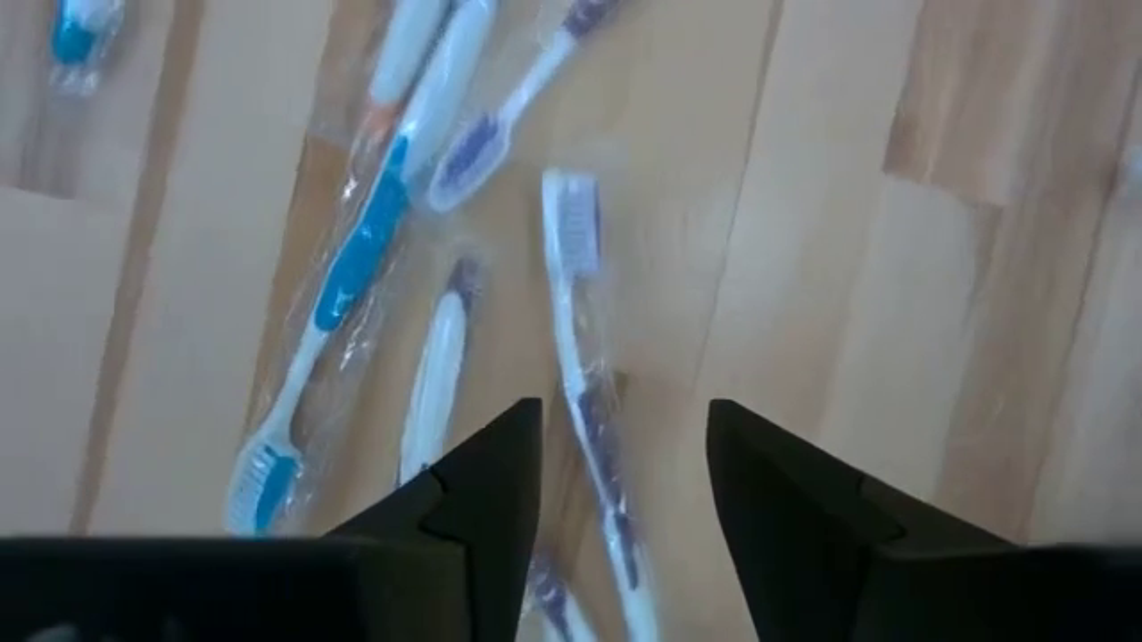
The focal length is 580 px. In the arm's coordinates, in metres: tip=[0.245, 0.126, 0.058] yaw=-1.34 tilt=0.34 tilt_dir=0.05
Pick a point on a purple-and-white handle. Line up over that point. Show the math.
Purple-and-white handle: pixel (596, 425)
Spot straight below the gripper: (590, 379)
Offset right in the picture ≈ 0.002 m
Offset up in the picture ≈ -0.014 m
Picture right, in the arm's axes = (cos(yaw), sin(yaw)) = (cos(-1.34), sin(-1.34)) = (0.229, -0.973)
Picture up, in the arm's axes = (-sin(yaw), cos(yaw)) = (0.973, 0.229)
Move = offset right * picture right + offset up * picture up = 0.002 * (0.229, -0.973) + (-0.014) * (0.973, 0.229) = (-0.013, -0.005) m
New position = tip + move = (0.245, 0.126) + (-0.013, -0.005) = (0.232, 0.121) m
Length of the move = sqrt((-0.013)^2 + (-0.005)^2) = 0.014 m
Lined up to begin with (within 0.02 m)? 0.014 < 0.02, so yes
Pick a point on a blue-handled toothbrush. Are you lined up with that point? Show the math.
Blue-handled toothbrush: pixel (359, 268)
Spot straight below the gripper: (590, 379)
Offset right in the picture ≈ -0.068 m
Offset up in the picture ≈ 0.033 m
Picture right, in the arm's axes = (cos(yaw), sin(yaw)) = (cos(-1.34), sin(-1.34)) = (0.229, -0.973)
Picture up, in the arm's axes = (-sin(yaw), cos(yaw)) = (0.973, 0.229)
Move = offset right * picture right + offset up * picture up = -0.068 * (0.229, -0.973) + 0.033 * (0.973, 0.229) = (0.017, 0.074) m
New position = tip + move = (0.245, 0.126) + (0.017, 0.074) = (0.262, 0.200) m
Length of the move = sqrt(0.017^2 + 0.074^2) = 0.076 m
Lined up (within 0.02 m)? 0.076 >= 0.02, so no
